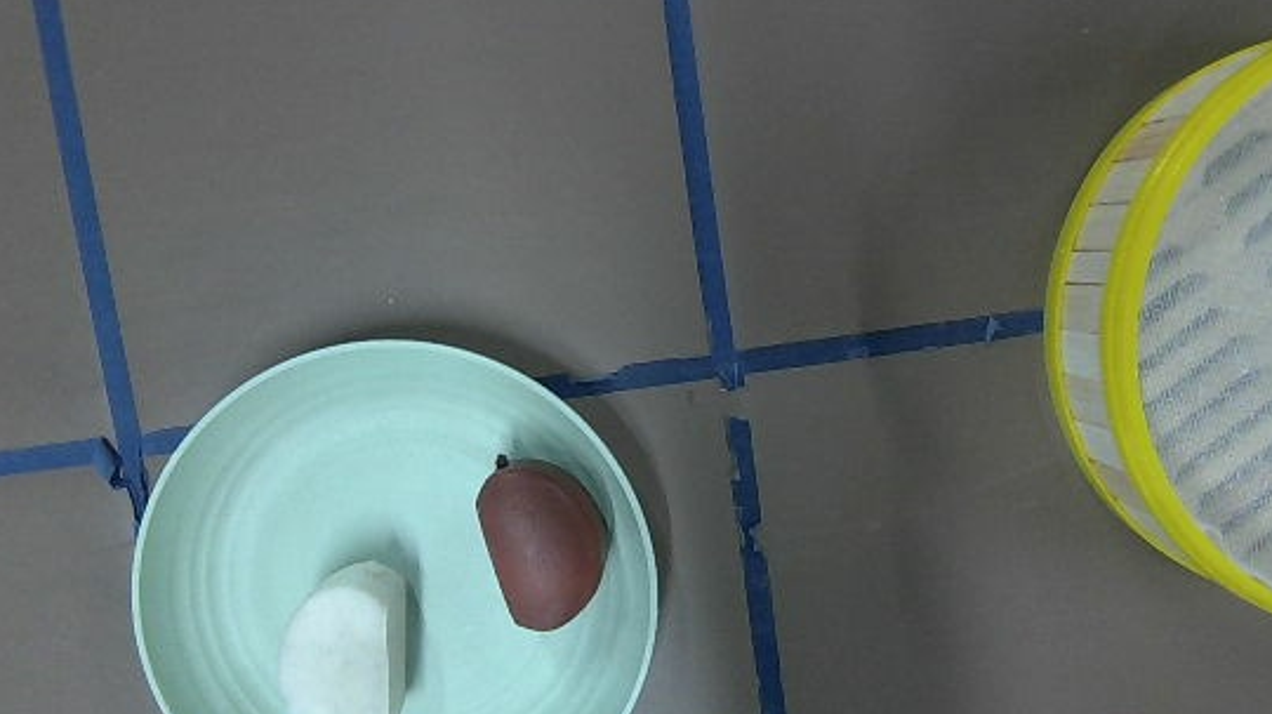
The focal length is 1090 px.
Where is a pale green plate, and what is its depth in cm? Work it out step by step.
Pixel: (354, 455)
Edges: (135, 558), (654, 623)
Span in pixels = sqrt((654 - 135)^2 + (623 - 558)^2) = 523 px
Actual span ≈ 20.0 cm
Depth = focal length * actual span / span in pixels = 1090 * 20.0 / 523 = 41.7 cm
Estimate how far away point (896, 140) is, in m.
0.432
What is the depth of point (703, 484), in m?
0.444
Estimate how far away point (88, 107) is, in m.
0.429
